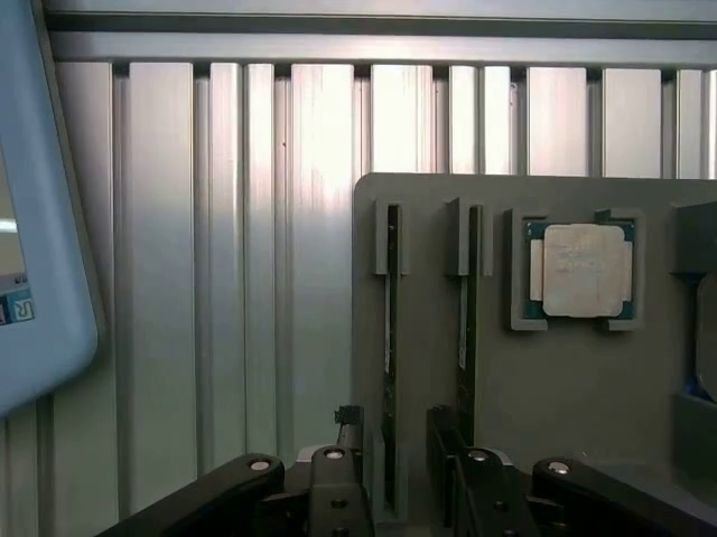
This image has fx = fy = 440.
Operator: Let me know whether the spot at (706, 385) is farther from the camera than 300 millimetres.
[A] Yes
[B] No
Robot: [B] No
Operator: If you measured straight from the spot at (133, 92) to the spot at (76, 318) with a ruler, what would you get?
[A] 59 millimetres
[B] 114 millimetres
Robot: [B] 114 millimetres
Operator: Along the viewing direction, how far away is the spot at (419, 140)?
[A] 223 millimetres
[B] 450 millimetres
Robot: [A] 223 millimetres
Operator: What depth does the camera see the spot at (76, 318) at?
[A] 184 millimetres
[B] 330 millimetres
[C] 57 millimetres
[D] 103 millimetres
Robot: [A] 184 millimetres
